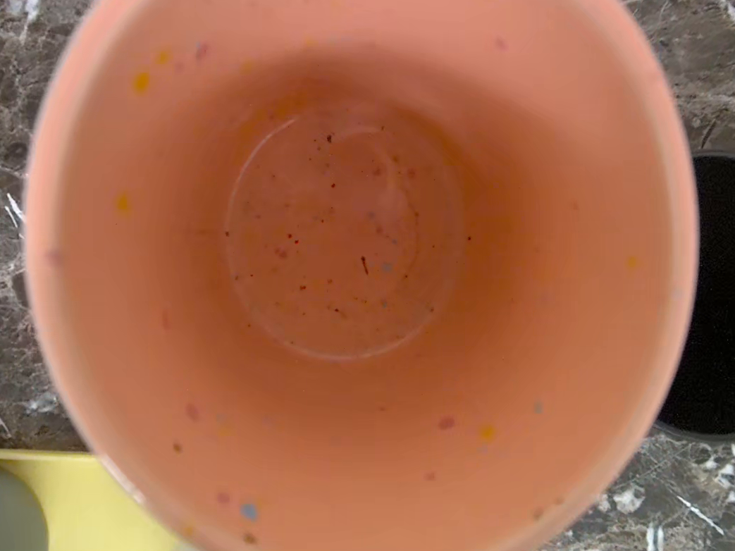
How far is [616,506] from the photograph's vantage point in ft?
0.819

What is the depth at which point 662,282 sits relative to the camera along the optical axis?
0.227ft

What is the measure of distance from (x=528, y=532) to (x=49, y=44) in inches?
12.04

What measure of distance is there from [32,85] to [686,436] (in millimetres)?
329

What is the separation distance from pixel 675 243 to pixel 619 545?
0.243 metres

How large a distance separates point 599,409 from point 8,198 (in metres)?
0.290

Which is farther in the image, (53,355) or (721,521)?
(721,521)

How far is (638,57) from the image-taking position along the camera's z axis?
64 millimetres

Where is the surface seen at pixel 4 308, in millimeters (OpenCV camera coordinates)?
(-187, 16, 248)

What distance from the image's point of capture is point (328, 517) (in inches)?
2.96

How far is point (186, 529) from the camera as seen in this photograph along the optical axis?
6.4 cm

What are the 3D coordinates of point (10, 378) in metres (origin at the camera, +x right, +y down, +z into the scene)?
(-0.182, 0.049, 0.246)

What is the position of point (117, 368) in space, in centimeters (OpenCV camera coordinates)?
(-3.5, 1.2, 6.7)

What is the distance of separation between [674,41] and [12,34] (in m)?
0.359

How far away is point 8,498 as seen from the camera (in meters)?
0.227

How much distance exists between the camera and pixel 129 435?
63 mm

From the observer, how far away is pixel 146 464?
0.063m

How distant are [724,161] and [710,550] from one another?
0.675 feet

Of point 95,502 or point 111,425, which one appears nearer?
point 111,425

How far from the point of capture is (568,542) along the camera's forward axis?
24.7 centimetres

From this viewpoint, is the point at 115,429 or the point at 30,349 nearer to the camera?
the point at 115,429
